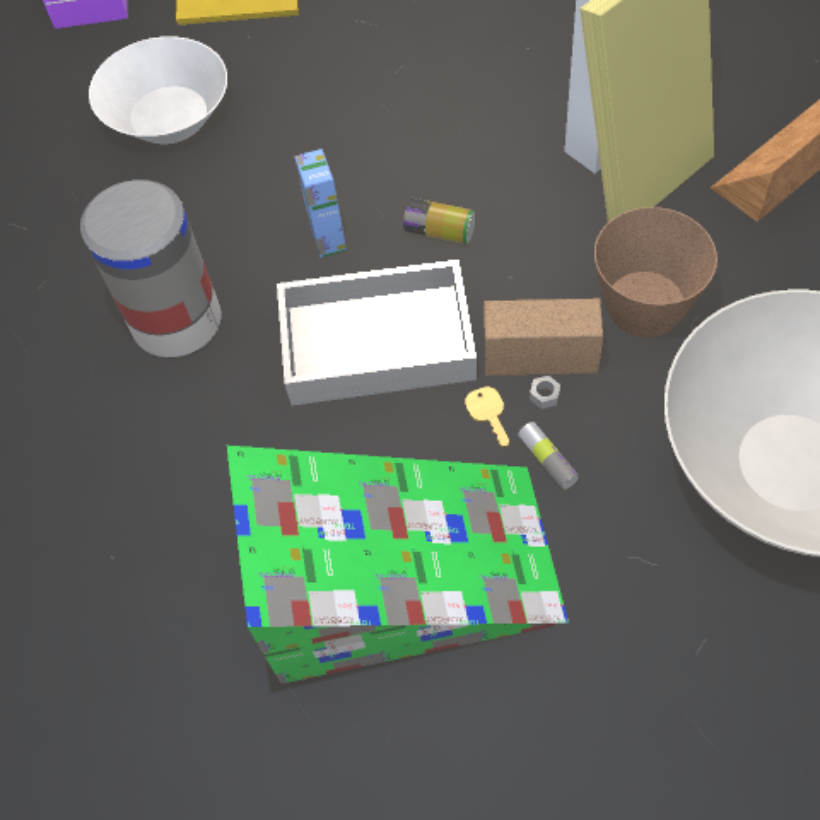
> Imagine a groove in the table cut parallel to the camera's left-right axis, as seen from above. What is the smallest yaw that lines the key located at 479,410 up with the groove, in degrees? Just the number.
68
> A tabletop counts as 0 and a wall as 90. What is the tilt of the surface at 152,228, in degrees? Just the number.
0
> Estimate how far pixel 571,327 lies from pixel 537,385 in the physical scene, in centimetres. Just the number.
5.0
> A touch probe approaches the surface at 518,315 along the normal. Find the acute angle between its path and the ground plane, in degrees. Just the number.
90
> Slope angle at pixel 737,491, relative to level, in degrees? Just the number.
40
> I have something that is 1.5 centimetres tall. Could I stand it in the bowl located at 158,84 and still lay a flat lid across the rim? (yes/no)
Yes.
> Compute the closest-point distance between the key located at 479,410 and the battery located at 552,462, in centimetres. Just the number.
0.7
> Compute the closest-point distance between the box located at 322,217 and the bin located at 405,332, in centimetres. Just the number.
4.1
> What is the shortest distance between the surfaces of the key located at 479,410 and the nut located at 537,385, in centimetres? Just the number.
1.9
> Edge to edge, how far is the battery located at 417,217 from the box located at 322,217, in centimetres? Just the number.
4.6
